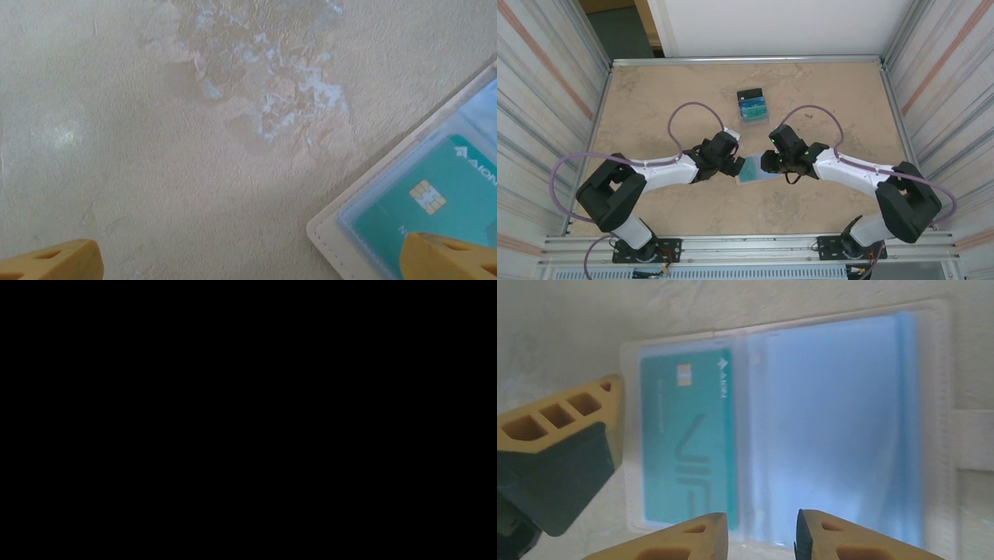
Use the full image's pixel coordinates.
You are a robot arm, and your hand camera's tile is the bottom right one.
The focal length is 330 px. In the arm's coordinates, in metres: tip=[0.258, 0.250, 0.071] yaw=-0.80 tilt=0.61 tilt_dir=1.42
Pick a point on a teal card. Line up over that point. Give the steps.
Teal card: pixel (687, 440)
Spot straight below the gripper: (812, 487)
Offset right in the image ≈ -0.065 m
Offset up in the image ≈ 0.017 m
Image right, in the arm's axes = (cos(yaw), sin(yaw)) = (cos(-0.80), sin(-0.80)) = (0.697, -0.717)
Image up, in the arm's axes = (-sin(yaw), cos(yaw)) = (0.717, 0.697)
Move = offset right × image right + offset up × image up = -0.065 × (0.697, -0.717) + 0.017 × (0.717, 0.697) = (-0.033, 0.058) m
New position = tip + move = (0.258, 0.250) + (-0.033, 0.058) = (0.225, 0.308) m
Distance to move = √((-0.033)² + 0.058²) = 0.067 m
Lined up to begin with (within 0.02 m)? 0.067 ≥ 0.02, so no
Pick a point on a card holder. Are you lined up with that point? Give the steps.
Card holder: pixel (831, 434)
Spot straight below the gripper: (812, 487)
Offset right in the image ≈ 0.008 m
Offset up in the image ≈ 0.023 m
Image right, in the arm's axes = (cos(yaw), sin(yaw)) = (cos(-0.80), sin(-0.80)) = (0.697, -0.717)
Image up, in the arm's axes = (-sin(yaw), cos(yaw)) = (0.717, 0.697)
Move = offset right × image right + offset up × image up = 0.008 × (0.697, -0.717) + 0.023 × (0.717, 0.697) = (0.022, 0.010) m
New position = tip + move = (0.258, 0.250) + (0.022, 0.010) = (0.280, 0.260) m
Distance to move = √(0.022² + 0.010²) = 0.024 m
Lined up (within 0.02 m)? 0.024 ≥ 0.02, so no
